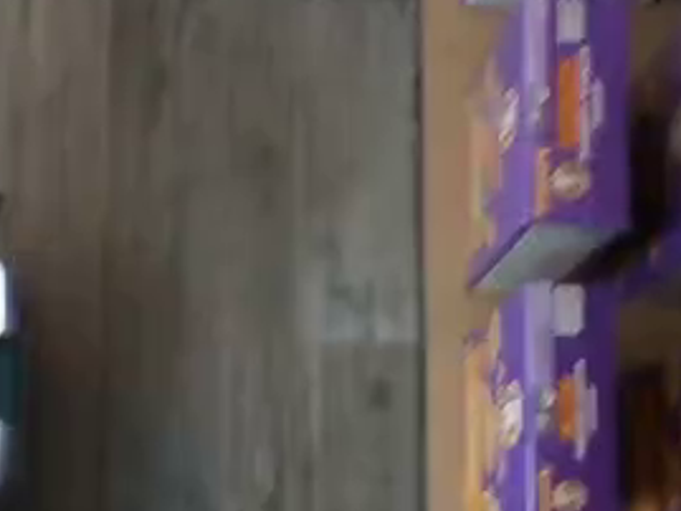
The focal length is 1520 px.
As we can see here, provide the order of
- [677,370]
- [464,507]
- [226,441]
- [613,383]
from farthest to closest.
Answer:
[226,441]
[464,507]
[677,370]
[613,383]

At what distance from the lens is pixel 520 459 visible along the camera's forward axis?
2.704 ft

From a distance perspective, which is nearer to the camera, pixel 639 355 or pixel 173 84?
pixel 639 355

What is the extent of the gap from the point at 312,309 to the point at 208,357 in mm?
81

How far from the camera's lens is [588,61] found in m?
0.853

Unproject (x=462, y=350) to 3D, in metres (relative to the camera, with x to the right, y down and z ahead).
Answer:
(0.080, 0.062, 1.018)

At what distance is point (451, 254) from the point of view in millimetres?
1035

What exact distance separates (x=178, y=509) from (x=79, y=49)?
342mm

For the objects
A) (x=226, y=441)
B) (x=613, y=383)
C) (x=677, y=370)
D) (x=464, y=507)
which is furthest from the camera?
(x=226, y=441)

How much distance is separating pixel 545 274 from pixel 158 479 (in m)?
0.305

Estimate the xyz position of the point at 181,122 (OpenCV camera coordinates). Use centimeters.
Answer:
(-11.6, -9.7, 110.6)

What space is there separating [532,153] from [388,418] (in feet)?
0.969

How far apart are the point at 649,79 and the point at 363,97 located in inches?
9.30

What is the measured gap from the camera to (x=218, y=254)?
108.8 cm

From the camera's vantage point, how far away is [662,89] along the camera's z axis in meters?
0.935

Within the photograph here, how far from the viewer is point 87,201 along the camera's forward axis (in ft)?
3.563

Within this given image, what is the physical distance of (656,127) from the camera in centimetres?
94.2

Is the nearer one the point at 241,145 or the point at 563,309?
the point at 563,309

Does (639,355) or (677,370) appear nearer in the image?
(677,370)

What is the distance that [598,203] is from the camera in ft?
2.745

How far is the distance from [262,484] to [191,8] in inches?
13.90

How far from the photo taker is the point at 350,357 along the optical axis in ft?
3.547

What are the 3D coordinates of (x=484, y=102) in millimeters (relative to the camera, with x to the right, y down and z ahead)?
(92, -98, 975)
